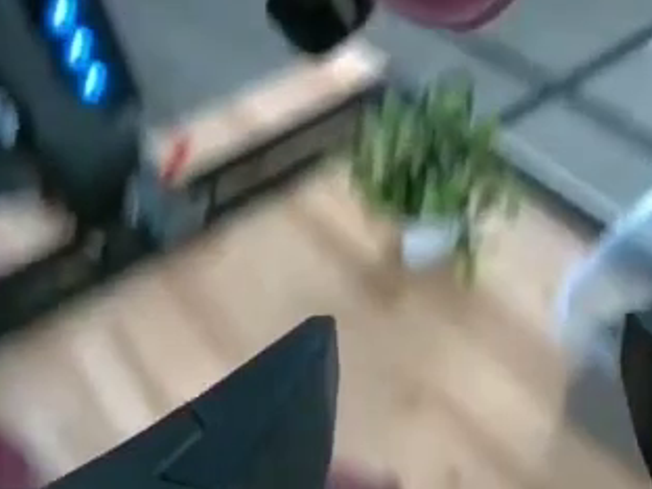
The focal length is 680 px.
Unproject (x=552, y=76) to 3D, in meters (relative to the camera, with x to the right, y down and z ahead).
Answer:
(0.724, -0.540, 2.091)

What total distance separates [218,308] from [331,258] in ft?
0.387

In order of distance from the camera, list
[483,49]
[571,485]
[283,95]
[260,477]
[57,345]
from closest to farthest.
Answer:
[260,477], [571,485], [57,345], [283,95], [483,49]

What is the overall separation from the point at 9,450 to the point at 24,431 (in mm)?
70

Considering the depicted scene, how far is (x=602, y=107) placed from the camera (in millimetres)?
1995

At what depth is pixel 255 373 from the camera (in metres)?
0.083

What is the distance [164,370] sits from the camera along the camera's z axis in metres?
0.624

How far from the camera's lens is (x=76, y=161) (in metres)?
0.582

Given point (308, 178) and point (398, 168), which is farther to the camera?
point (308, 178)

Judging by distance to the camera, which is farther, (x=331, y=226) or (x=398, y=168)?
(x=331, y=226)

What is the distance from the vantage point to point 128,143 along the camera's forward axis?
2.007ft

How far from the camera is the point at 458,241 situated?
2.032 ft

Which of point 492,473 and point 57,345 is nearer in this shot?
point 492,473

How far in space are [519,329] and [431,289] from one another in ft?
0.302

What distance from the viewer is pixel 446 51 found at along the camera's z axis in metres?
2.247

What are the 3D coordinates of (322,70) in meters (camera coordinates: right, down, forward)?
(-0.002, -0.231, 0.909)

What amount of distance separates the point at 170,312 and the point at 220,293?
48mm

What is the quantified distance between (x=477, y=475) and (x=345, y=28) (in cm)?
35.1

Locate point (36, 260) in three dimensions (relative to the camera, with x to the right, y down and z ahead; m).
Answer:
(-0.282, 0.015, 0.720)

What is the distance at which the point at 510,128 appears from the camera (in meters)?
1.959

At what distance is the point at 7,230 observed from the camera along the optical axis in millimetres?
761

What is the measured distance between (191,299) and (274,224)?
0.118 meters

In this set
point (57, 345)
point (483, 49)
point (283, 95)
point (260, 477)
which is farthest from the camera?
point (483, 49)
